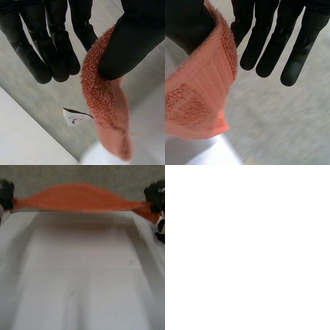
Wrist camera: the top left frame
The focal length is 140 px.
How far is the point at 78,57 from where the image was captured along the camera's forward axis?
55.1cm

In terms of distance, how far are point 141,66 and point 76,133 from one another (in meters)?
0.40

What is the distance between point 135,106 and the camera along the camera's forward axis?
1.929 feet

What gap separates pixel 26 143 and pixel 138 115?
17.07 inches

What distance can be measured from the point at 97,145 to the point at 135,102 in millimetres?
248

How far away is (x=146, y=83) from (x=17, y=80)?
546 mm

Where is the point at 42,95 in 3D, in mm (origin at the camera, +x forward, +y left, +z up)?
(567, 171, -54)

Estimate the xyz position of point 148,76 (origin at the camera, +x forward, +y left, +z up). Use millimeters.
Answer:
(577, -276, 24)

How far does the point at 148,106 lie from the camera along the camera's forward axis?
1.754 ft

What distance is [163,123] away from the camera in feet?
1.36

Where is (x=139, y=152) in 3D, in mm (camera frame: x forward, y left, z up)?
(396, -165, -202)

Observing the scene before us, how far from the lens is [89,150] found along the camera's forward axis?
0.59 m

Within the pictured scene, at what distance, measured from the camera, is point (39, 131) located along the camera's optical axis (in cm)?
55.4

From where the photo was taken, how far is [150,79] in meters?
0.58

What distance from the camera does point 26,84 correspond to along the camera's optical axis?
22.09 inches

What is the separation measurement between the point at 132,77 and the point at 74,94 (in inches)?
9.84

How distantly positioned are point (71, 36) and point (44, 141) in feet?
1.43

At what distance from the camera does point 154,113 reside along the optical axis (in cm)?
47.6
